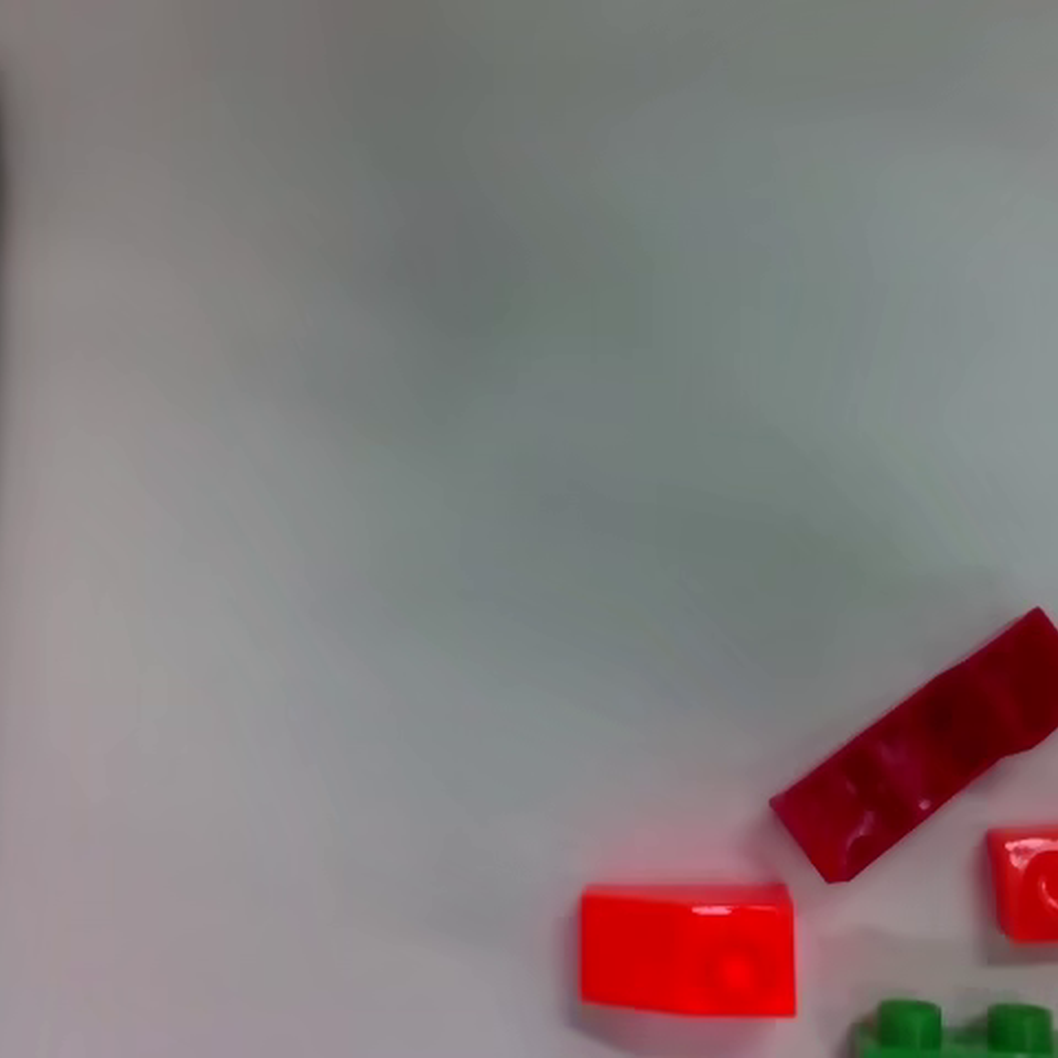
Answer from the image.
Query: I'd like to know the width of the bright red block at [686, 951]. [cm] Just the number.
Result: 1.9
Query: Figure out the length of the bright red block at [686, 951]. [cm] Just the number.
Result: 3.3
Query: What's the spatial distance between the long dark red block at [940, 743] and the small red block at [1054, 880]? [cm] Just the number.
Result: 2.5
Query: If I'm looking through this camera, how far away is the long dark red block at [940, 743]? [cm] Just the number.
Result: 20.1
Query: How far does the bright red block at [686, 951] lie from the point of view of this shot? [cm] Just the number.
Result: 19.1
